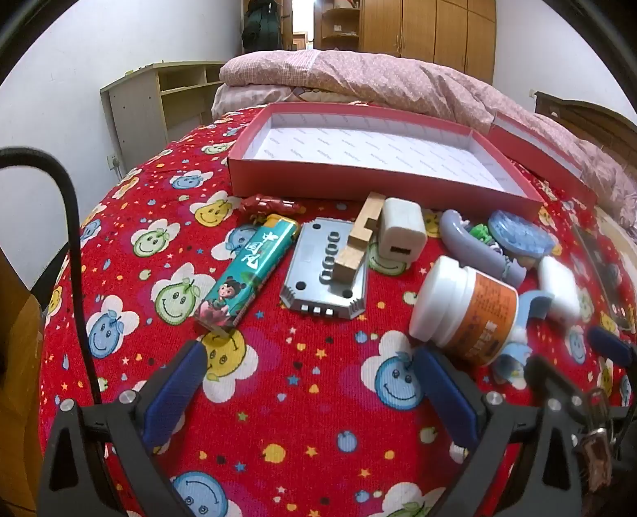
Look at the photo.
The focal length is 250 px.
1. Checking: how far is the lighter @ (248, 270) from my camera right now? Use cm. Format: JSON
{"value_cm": 12.6}
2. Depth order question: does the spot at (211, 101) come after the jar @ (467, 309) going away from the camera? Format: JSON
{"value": true}
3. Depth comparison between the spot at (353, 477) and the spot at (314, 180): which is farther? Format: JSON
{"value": "spot at (314, 180)"}
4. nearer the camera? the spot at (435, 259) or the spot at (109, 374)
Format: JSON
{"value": "spot at (109, 374)"}
